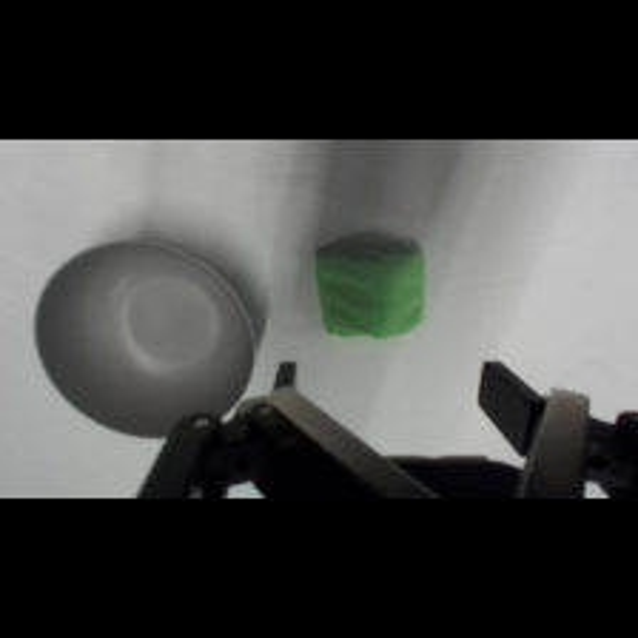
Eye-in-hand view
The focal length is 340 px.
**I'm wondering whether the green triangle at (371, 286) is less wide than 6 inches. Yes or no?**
Yes.

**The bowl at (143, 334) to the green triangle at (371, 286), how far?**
About 22.9 centimeters.

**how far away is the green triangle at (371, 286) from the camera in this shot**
About 29.5 centimeters.

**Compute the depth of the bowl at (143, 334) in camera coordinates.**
About 34.4 centimeters.

